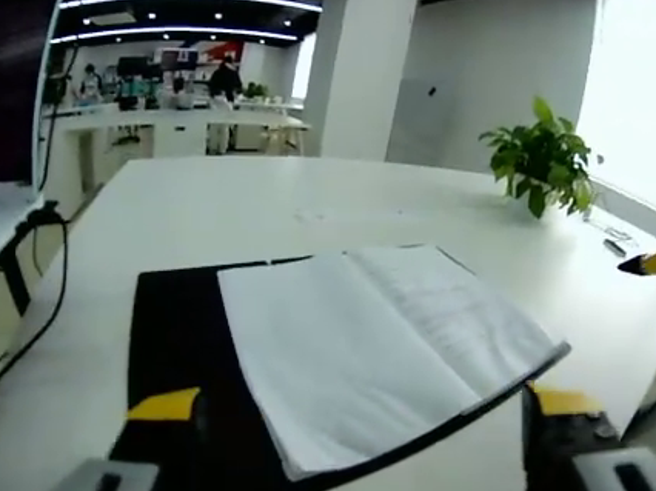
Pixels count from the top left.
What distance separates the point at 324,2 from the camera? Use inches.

That's 106.2in.

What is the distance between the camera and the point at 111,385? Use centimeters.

Roughly 22.3cm from the viewpoint.

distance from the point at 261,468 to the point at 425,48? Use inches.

Around 167.8in, point to point.

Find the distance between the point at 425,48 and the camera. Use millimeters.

The depth is 3340mm.

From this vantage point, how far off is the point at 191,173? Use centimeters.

Its depth is about 82.2cm.

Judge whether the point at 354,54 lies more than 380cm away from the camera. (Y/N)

N

